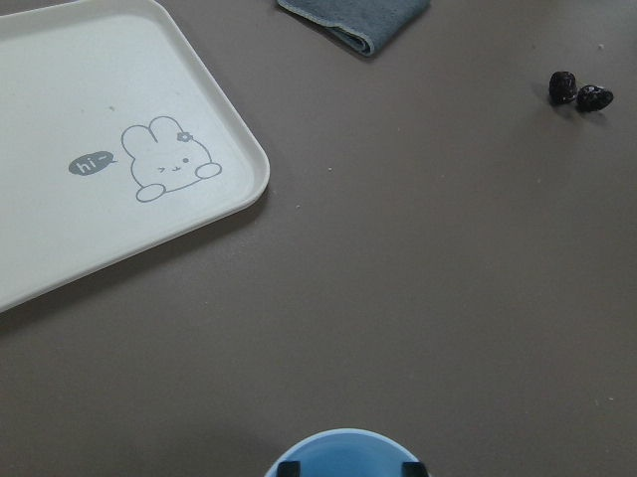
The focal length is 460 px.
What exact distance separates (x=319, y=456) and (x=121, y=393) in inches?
4.77

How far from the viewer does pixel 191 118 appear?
1.107 feet

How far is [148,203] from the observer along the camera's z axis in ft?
0.983

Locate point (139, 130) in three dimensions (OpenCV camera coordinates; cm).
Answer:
(-12.5, -7.8, 32.4)

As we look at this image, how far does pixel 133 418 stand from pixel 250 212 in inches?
5.59

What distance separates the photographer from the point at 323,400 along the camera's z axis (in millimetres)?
263

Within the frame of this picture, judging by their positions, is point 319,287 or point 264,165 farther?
point 264,165

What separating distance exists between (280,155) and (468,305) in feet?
0.553

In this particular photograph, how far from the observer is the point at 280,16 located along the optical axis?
41.0cm

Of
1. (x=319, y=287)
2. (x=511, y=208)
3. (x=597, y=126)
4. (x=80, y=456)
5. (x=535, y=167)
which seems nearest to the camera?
(x=80, y=456)

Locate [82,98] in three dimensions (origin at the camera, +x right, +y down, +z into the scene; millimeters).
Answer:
(-168, -101, 328)

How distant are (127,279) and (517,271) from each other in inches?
10.23

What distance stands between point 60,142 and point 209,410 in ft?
0.666

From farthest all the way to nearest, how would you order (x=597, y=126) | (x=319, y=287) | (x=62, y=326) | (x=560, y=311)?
(x=597, y=126)
(x=560, y=311)
(x=319, y=287)
(x=62, y=326)

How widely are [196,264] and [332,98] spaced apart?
180 mm

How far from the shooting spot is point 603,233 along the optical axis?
1.186 ft

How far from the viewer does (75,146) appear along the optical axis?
309 millimetres

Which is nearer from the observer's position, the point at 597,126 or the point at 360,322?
the point at 360,322

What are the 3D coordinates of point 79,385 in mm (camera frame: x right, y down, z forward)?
(-126, 76, 244)

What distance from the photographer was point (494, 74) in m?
0.428

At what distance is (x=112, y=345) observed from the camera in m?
0.256

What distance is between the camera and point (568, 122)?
41.6 cm

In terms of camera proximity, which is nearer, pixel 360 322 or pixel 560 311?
pixel 360 322
